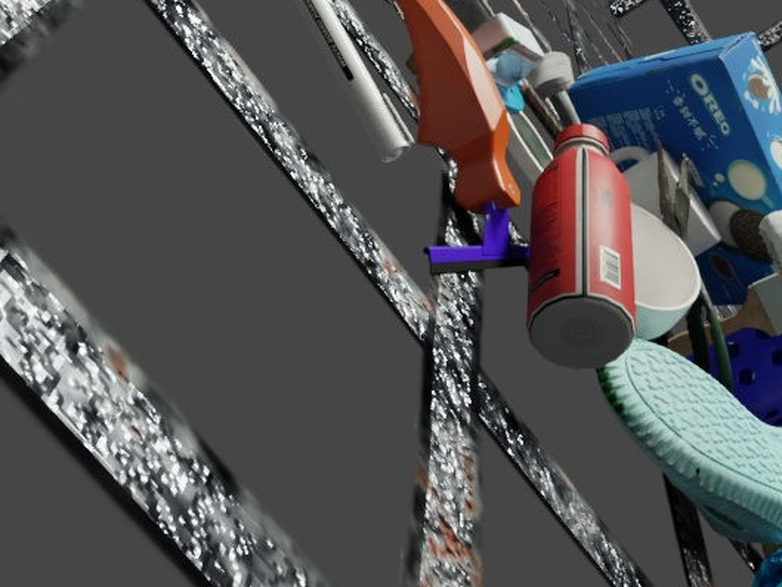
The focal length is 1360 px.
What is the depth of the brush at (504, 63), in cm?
94.0
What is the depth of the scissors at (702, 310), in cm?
94.9
